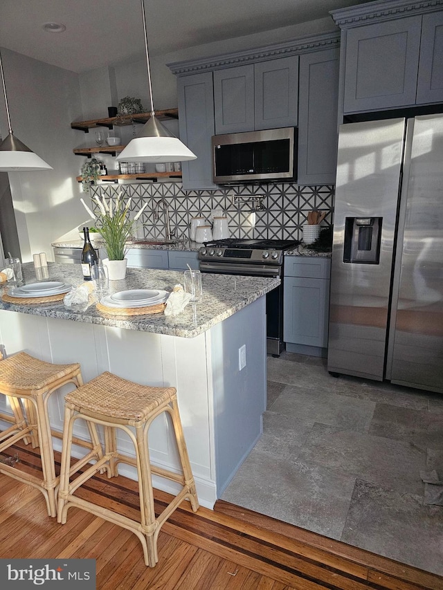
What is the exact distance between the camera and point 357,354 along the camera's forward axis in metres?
3.06

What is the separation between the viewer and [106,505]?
1.88 m

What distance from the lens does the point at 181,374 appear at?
5.89 ft

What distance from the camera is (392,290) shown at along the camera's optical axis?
9.30ft

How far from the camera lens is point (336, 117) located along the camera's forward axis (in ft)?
10.8

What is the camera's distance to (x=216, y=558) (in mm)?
1599

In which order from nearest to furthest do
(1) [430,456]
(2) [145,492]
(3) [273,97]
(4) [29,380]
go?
(2) [145,492], (4) [29,380], (1) [430,456], (3) [273,97]

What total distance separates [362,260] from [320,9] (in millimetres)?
2176

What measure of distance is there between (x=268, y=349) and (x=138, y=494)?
1953mm

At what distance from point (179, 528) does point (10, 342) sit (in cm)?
141

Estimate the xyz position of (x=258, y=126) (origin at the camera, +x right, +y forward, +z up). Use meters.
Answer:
(0.33, 3.62, 1.52)

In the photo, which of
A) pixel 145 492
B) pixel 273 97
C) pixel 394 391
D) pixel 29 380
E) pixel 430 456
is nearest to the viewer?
pixel 145 492

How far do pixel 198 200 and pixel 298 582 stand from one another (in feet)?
12.0

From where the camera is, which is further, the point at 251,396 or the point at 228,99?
the point at 228,99

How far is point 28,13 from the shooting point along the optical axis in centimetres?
329

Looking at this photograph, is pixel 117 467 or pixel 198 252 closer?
pixel 117 467

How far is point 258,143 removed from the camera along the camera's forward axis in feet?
11.8

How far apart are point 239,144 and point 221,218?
30.9 inches

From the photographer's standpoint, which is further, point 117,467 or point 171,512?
point 117,467

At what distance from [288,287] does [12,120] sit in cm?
328

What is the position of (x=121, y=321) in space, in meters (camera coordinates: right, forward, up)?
(-0.40, 1.62, -0.11)

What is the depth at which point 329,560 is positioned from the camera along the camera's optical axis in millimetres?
1586

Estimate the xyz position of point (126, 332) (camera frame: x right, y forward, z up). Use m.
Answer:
(-0.45, 1.90, -0.18)
